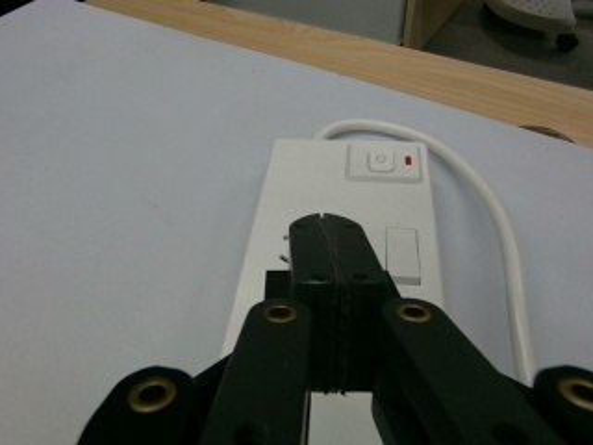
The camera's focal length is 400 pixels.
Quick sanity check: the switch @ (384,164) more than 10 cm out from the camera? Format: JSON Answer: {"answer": true}
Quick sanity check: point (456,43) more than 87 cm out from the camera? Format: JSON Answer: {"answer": true}
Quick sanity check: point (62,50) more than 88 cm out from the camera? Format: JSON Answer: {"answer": false}
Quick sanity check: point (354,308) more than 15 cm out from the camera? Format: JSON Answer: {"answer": false}
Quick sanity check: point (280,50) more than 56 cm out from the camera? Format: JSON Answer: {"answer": false}
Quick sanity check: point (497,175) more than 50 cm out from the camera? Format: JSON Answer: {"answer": false}
